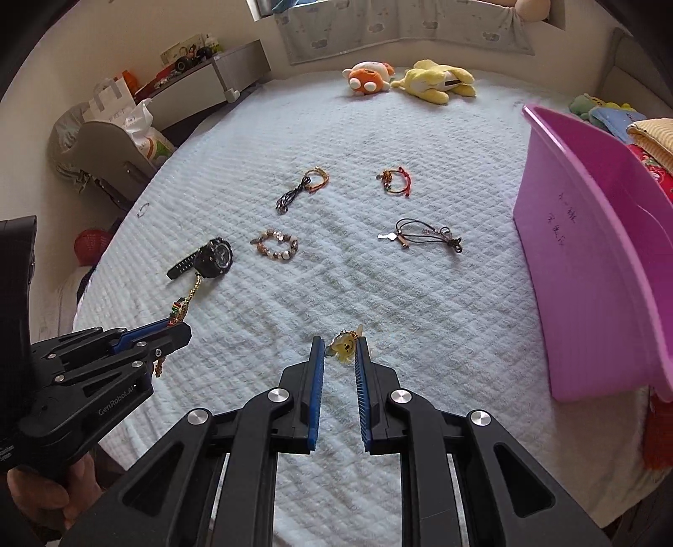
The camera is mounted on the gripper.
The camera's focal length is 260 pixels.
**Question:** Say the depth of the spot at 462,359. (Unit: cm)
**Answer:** Around 25.3 cm

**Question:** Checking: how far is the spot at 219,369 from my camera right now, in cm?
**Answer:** Around 29.9 cm

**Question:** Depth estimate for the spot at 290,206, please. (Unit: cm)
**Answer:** Around 42.7 cm

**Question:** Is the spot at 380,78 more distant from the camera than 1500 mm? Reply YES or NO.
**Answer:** NO

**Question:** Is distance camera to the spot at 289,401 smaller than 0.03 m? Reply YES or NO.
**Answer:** NO

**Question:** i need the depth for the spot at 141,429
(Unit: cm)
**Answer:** Around 26.2 cm

